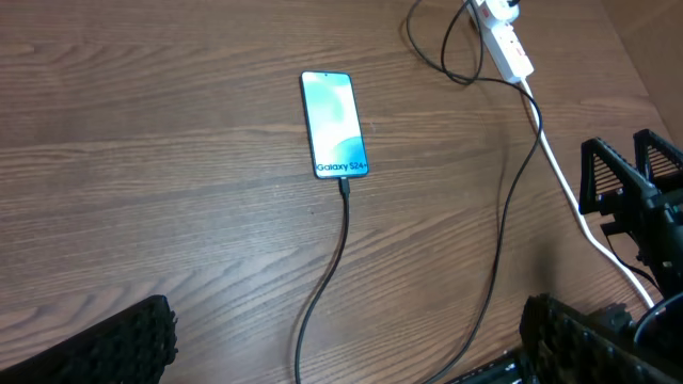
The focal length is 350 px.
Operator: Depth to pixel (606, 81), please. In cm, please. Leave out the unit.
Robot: 76.0
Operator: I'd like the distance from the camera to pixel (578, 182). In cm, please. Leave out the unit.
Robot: 62.8
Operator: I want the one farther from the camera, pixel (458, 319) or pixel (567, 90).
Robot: pixel (567, 90)
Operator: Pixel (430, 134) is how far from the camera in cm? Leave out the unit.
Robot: 53.9
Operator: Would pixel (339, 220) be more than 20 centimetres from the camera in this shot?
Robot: yes
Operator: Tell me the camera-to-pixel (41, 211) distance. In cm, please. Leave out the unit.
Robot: 33.8
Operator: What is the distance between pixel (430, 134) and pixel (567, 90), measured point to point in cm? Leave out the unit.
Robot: 37.7
